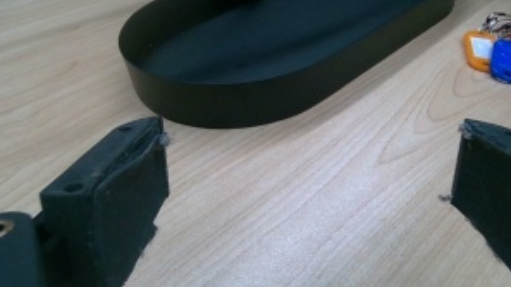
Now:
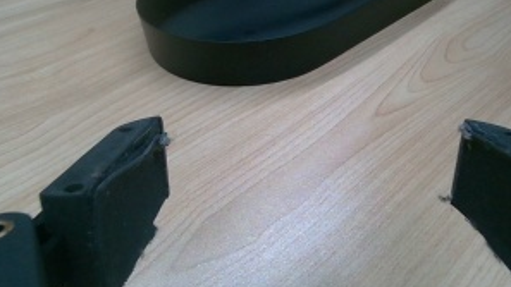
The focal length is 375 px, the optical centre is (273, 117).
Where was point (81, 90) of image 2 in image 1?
[59, 134]
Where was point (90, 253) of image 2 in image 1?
on the gripper
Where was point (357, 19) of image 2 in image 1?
[356, 51]
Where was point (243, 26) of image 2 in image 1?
[235, 57]
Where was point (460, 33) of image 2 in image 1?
[468, 62]
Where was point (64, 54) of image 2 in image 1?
[44, 91]
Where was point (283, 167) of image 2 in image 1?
[275, 230]
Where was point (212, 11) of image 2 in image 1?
[203, 40]
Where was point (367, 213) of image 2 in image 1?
out of view
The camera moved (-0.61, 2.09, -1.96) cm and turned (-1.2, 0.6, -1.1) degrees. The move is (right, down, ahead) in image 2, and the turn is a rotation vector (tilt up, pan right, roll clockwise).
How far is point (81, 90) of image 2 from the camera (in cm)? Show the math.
In image 1: (59, 134)
Lens distortion: small
Corrected for the turn = (59, 134) rotated by (1.2, -0.6, 1.1) degrees = (54, 122)
Parallax in y = 122 - 90 = 32 px
Pixels from centre = 122 - 117 = 5 px
Depth = (focal length × move down - pixels from centre × move ahead) / parallax = (375 × 2.09 - 5 × (-1.96)) / 32 = (783.75 - (-9.8)) / 32 = 793.55 / 32 = 24.8 cm
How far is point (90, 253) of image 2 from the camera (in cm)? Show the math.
In image 1: it moves with the camera, so can't triangulate
Depth by eye ≈ 6.6 cm
